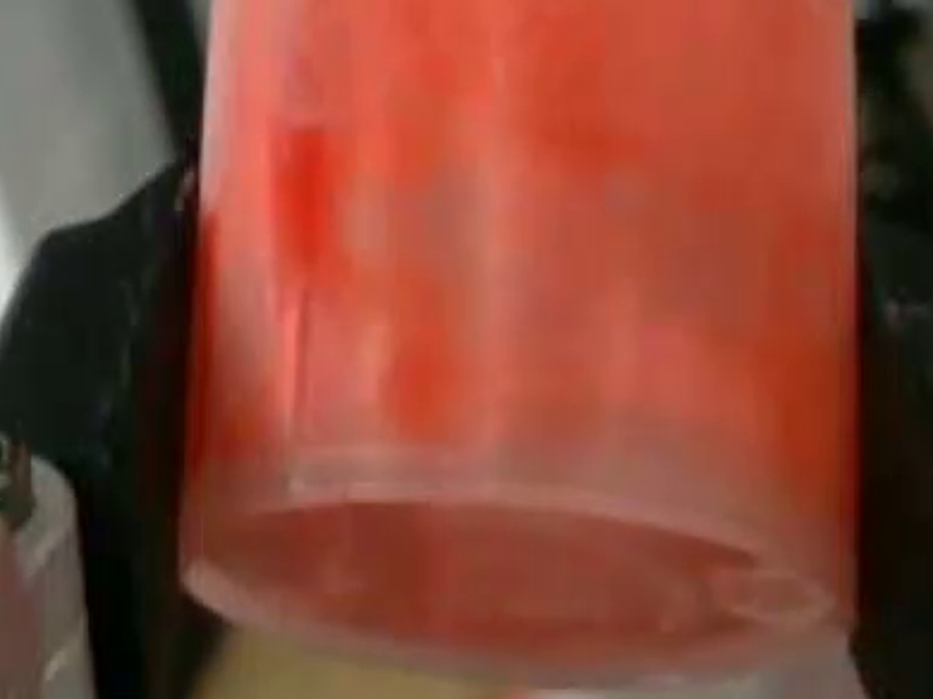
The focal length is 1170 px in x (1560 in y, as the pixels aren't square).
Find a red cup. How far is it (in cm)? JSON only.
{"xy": [529, 39], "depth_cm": 9.1}
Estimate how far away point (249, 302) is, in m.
0.098
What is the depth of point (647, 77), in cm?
9.1
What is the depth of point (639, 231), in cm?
8.9
